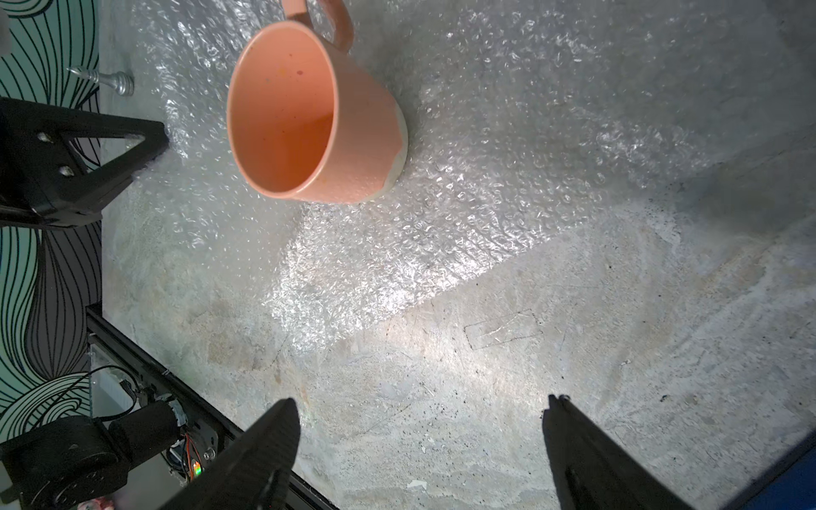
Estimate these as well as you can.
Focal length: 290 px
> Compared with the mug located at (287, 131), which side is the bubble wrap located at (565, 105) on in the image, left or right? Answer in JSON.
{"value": "right"}
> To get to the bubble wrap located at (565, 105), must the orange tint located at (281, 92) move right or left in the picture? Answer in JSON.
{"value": "right"}
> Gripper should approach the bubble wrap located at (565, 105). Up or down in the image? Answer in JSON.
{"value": "up"}
